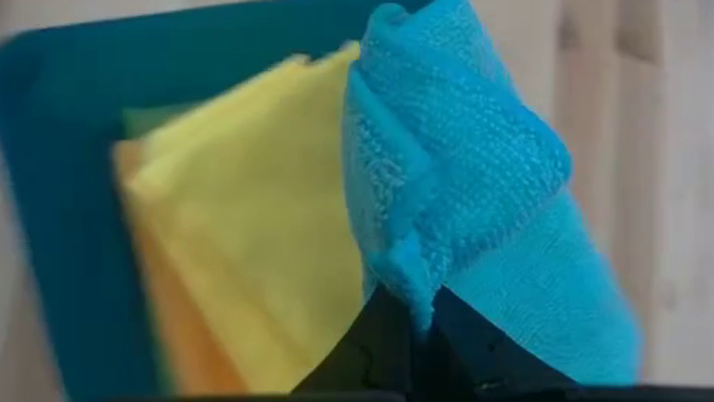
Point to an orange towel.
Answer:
(173, 342)

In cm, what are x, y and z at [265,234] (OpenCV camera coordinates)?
(-3.2, 1.2, 16.5)

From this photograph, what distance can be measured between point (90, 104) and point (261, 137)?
0.094 m

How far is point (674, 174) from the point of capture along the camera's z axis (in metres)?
0.301

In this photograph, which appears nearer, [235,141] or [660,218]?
[235,141]

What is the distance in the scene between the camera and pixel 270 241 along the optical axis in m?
0.165

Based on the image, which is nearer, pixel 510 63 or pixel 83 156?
pixel 83 156

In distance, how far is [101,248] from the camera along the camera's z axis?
0.667ft

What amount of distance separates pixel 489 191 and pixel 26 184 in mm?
199

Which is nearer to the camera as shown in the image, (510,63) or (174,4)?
(174,4)

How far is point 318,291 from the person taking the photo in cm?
16.4

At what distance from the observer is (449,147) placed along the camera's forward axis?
10.8cm

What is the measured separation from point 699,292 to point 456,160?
10.96 inches

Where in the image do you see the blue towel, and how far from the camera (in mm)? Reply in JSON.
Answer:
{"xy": [473, 201], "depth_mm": 106}

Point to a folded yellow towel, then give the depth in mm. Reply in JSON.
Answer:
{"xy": [247, 228], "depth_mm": 164}

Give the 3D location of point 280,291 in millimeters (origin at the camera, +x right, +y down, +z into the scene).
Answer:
(-27, 32, 162)

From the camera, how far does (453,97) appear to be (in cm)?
11.3

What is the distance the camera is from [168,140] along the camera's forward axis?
0.168 meters

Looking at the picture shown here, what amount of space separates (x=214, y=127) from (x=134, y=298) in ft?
0.293

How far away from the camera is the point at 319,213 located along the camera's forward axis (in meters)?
0.170
